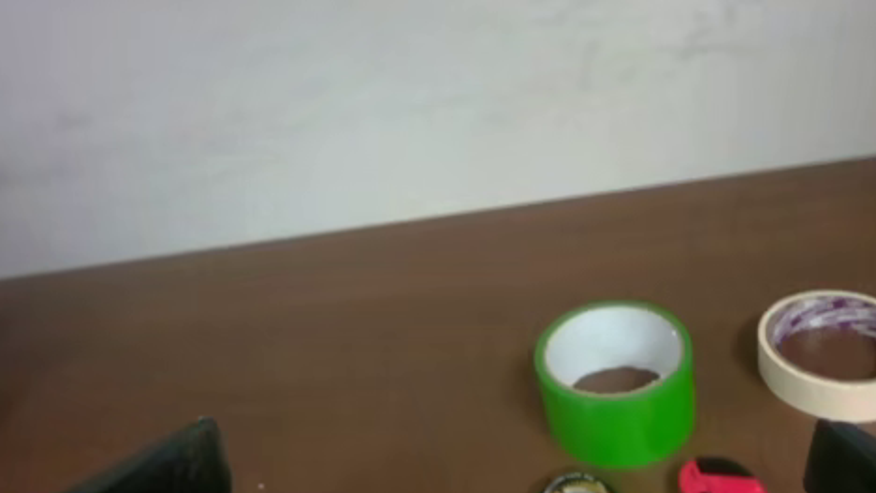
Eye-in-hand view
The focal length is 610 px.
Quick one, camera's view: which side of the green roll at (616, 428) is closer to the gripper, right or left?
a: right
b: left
b: left
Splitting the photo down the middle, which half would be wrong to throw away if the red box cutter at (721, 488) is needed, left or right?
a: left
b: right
b: right
